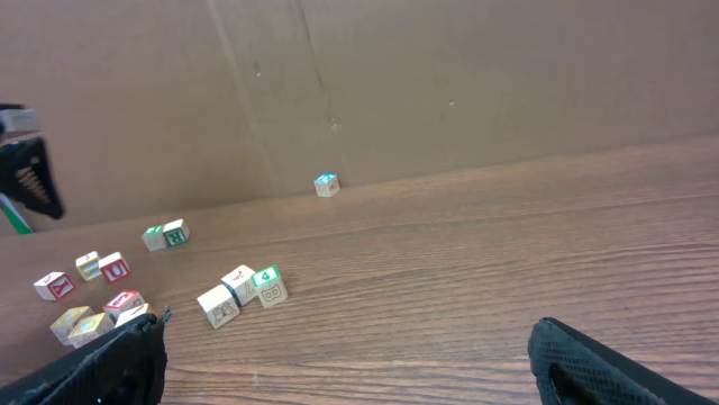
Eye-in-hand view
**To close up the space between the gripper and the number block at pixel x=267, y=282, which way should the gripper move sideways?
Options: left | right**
left

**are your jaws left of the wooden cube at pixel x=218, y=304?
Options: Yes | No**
No

